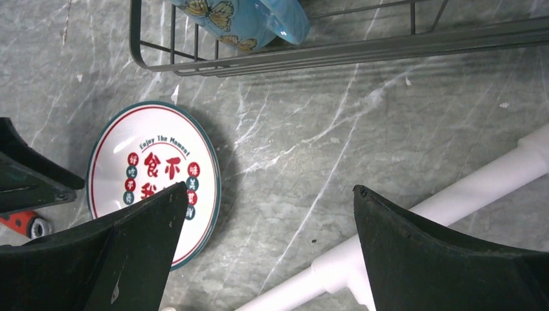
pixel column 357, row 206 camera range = 0.139 meters.
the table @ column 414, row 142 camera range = 0.252 meters.
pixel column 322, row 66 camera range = 0.281 meters.
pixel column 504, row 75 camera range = 0.230 meters.
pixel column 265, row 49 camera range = 0.299 meters.
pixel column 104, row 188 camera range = 0.362 meters.
